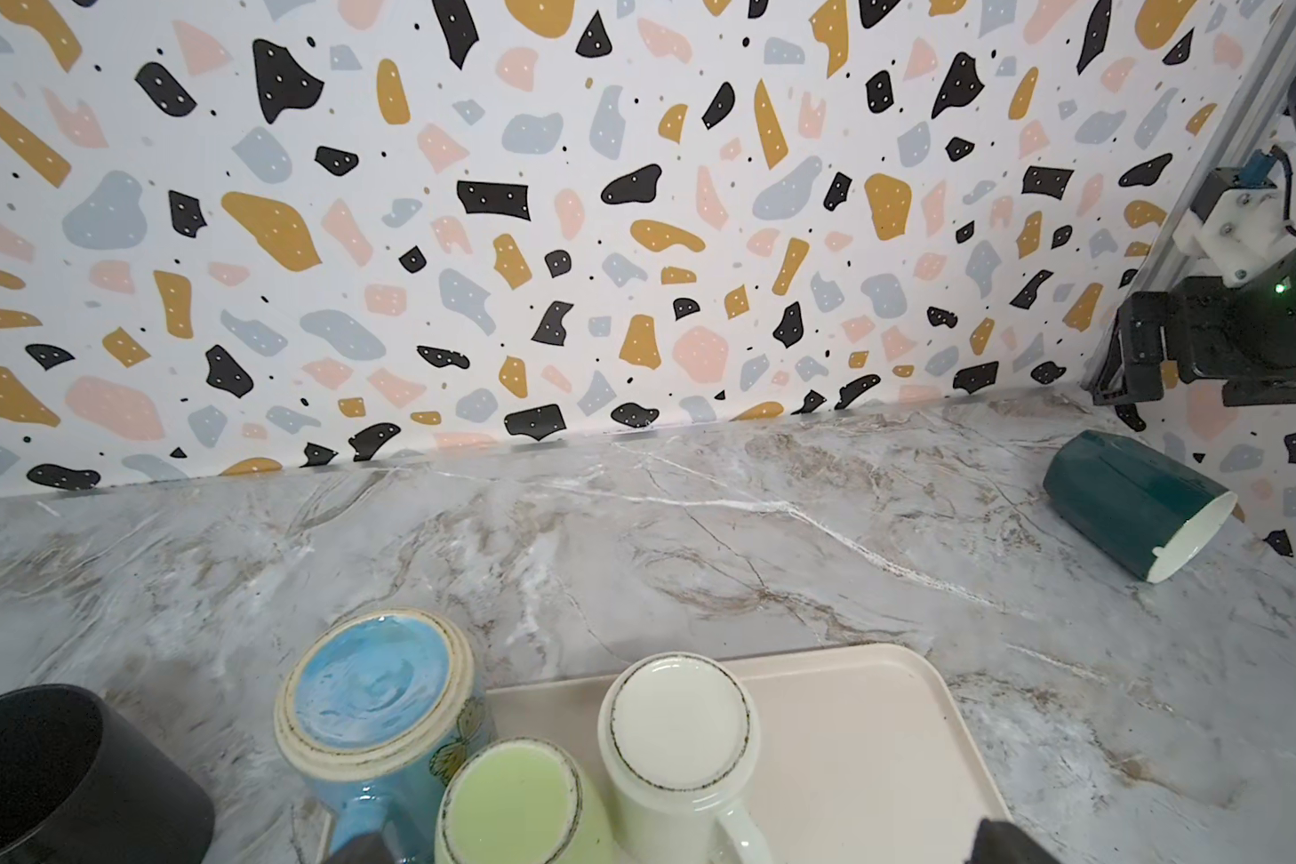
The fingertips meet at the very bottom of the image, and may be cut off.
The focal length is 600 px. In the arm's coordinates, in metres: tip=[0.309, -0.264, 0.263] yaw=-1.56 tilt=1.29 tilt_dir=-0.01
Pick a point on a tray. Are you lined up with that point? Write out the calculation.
Tray: at (858, 797)
Where the gripper would land if it went straight down: below the image
Error right in the image ≈ 0.118 m
Error up in the image ≈ 0.121 m
Image right, in the arm's axes = (cos(yaw), sin(yaw)) = (cos(-1.56), sin(-1.56)) = (0.011, -1.000)
Image up, in the arm's axes = (-sin(yaw), cos(yaw)) = (1.000, 0.011)
Move = error right × image right + error up × image up = 0.118 × (0.011, -1.000) + 0.121 × (1.000, 0.011) = (0.122, -0.117) m
New position = tip + move = (0.309, -0.264) + (0.122, -0.117) = (0.431, -0.381) m
Distance to move = √(0.122² + (-0.117)²) = 0.169 m
Lined up (within 0.02 m)? 0.169 ≥ 0.02, so no
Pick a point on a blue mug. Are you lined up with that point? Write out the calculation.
Blue mug: at (373, 695)
Where the gripper would land if it went straight down: below the image
Error right in the image ≈ -0.128 m
Error up in the image ≈ 0.107 m
Image right, in the arm's axes = (cos(yaw), sin(yaw)) = (cos(-1.56), sin(-1.56)) = (0.011, -1.000)
Image up, in the arm's axes = (-sin(yaw), cos(yaw)) = (1.000, 0.011)
Move = error right × image right + error up × image up = -0.128 × (0.011, -1.000) + 0.107 × (1.000, 0.011) = (0.106, 0.129) m
New position = tip + move = (0.309, -0.264) + (0.106, 0.129) = (0.415, -0.135) m
Distance to move = √(0.106² + 0.129²) = 0.167 m
Lined up (within 0.02 m)? 0.167 ≥ 0.02, so no
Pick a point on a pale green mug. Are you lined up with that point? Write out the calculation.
Pale green mug: at (516, 824)
Where the gripper would land if it went straight down: below the image
Error right in the image ≈ -0.059 m
Error up in the image ≈ 0.063 m
Image right, in the arm's axes = (cos(yaw), sin(yaw)) = (cos(-1.56), sin(-1.56)) = (0.011, -1.000)
Image up, in the arm's axes = (-sin(yaw), cos(yaw)) = (1.000, 0.011)
Move = error right × image right + error up × image up = -0.059 × (0.011, -1.000) + 0.063 × (1.000, 0.011) = (0.062, 0.060) m
New position = tip + move = (0.309, -0.264) + (0.062, 0.060) = (0.371, -0.204) m
Distance to move = √(0.062² + 0.060²) = 0.086 m
Lined up (within 0.02 m)? 0.086 ≥ 0.02, so no
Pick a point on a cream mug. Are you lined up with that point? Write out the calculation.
Cream mug: at (680, 748)
Where the gripper would land if it went straight down: below the image
Error right in the image ≈ 0.008 m
Error up in the image ≈ 0.105 m
Image right, in the arm's axes = (cos(yaw), sin(yaw)) = (cos(-1.56), sin(-1.56)) = (0.011, -1.000)
Image up, in the arm's axes = (-sin(yaw), cos(yaw)) = (1.000, 0.011)
Move = error right × image right + error up × image up = 0.008 × (0.011, -1.000) + 0.105 × (1.000, 0.011) = (0.105, -0.007) m
New position = tip + move = (0.309, -0.264) + (0.105, -0.007) = (0.414, -0.271) m
Distance to move = √(0.105² + (-0.007)²) = 0.105 m
Lined up (within 0.02 m)? 0.105 ≥ 0.02, so no
